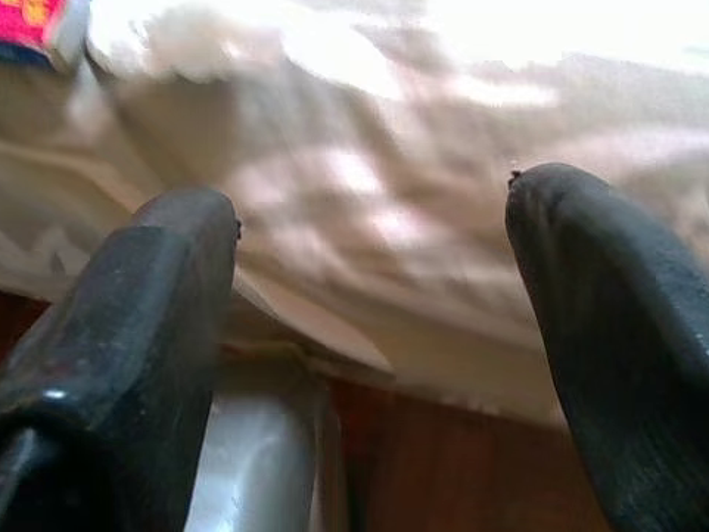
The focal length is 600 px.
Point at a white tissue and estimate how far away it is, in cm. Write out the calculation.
Location: (184, 6)
Endpoints: (93, 0), (279, 0)
Apparent size = 279 - 93 = 186 px
Actual size ≈ 5.3 cm
Depth = focal length * actual size / apparent size = 600 * 5.3 / 186 = 17.1 cm
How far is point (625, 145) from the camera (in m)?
0.175
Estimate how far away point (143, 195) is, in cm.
19.0
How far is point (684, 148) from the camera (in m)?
0.174
